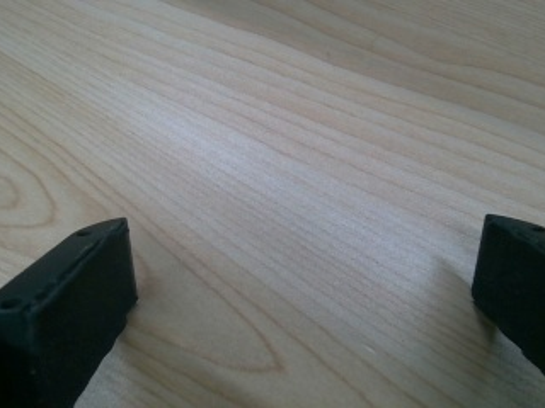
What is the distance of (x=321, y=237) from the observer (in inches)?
4.18

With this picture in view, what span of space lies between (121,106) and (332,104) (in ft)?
0.240

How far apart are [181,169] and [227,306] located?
0.046 metres

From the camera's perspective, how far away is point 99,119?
0.125 metres

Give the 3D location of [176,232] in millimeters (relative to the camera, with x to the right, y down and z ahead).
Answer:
(-28, 8, 107)

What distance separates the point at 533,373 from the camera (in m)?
0.090

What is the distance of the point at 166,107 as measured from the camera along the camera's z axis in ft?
0.418

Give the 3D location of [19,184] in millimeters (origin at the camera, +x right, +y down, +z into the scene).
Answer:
(-78, -6, 113)

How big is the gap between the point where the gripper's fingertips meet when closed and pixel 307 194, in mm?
9

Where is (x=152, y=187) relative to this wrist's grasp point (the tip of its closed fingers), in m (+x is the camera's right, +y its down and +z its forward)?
(-0.045, -0.011, 0.001)

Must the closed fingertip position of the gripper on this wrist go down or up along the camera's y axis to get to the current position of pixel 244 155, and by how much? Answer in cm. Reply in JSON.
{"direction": "up", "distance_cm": 2.2}

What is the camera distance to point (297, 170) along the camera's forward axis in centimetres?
11.6

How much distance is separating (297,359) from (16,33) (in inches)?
6.28

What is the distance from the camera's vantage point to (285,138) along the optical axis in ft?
0.400

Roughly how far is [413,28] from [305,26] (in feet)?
0.140

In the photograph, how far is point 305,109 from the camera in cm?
12.7

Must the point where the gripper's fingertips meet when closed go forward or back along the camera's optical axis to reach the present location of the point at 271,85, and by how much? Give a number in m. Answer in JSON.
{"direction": "forward", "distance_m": 0.020}

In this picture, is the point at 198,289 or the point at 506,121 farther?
the point at 506,121

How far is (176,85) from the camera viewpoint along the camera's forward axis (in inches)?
5.20

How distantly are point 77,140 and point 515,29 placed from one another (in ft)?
0.557

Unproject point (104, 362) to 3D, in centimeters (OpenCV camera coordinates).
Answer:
(-4.1, 3.9, 9.0)

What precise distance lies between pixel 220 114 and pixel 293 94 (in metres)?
0.027

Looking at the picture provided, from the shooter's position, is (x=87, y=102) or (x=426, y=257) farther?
(x=87, y=102)

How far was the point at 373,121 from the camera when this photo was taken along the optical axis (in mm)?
125

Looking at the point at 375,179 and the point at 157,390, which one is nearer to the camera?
the point at 157,390
